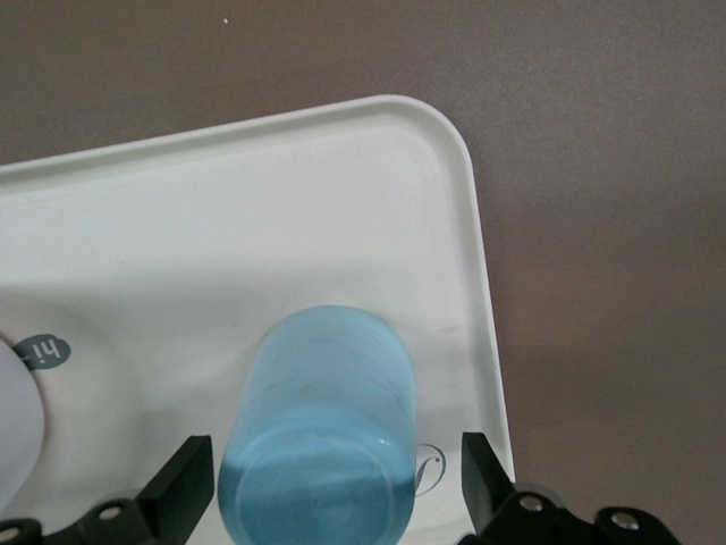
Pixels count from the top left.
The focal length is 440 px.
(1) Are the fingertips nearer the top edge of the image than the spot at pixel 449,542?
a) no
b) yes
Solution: b
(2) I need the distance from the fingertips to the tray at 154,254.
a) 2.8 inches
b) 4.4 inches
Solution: b
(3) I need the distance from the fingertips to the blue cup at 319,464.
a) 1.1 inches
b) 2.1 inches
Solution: b
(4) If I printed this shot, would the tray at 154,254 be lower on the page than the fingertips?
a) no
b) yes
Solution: a
